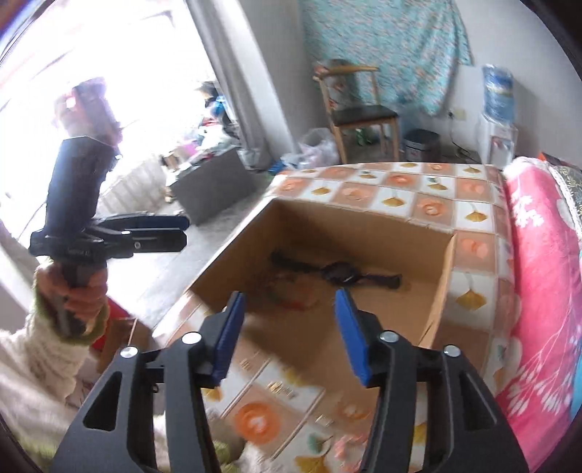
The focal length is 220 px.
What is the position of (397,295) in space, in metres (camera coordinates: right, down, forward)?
(0.169, 0.081, 0.315)

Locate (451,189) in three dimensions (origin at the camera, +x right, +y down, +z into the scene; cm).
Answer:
(39.2, -12.8, 43.1)

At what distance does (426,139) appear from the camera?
1204mm

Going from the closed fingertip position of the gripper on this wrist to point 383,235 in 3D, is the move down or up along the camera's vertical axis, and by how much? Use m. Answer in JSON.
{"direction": "up", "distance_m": 0.047}

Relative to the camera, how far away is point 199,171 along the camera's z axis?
1.38 metres

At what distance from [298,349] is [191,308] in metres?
0.25

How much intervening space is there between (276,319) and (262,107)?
1678mm

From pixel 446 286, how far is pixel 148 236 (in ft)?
0.91

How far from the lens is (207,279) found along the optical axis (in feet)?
1.06

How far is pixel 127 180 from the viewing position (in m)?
1.91

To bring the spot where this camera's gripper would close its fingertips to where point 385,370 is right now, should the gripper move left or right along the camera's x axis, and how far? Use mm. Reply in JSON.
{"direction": "right", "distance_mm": 32}

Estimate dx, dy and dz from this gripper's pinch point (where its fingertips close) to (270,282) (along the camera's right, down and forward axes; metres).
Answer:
(-0.036, 0.037, 0.285)

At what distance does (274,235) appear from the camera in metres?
0.42

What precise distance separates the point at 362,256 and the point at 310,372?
0.654 ft

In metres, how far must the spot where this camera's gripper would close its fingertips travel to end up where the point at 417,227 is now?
0.21

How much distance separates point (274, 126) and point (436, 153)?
124.1 cm

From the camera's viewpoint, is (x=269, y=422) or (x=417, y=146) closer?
(x=269, y=422)

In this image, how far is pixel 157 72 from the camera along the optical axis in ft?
5.38

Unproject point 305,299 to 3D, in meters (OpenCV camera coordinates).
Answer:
(0.027, 0.094, 0.366)

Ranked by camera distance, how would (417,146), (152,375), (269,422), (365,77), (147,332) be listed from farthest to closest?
1. (365,77)
2. (417,146)
3. (147,332)
4. (269,422)
5. (152,375)

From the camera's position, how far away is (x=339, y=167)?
2.175 ft

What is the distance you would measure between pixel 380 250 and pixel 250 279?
0.744 feet

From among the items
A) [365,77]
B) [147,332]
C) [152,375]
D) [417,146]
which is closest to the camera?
[152,375]

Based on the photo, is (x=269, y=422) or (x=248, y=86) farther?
(x=248, y=86)

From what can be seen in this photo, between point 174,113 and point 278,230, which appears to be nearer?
point 278,230

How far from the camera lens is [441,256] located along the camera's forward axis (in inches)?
10.09

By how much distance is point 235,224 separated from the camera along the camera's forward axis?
1475 millimetres
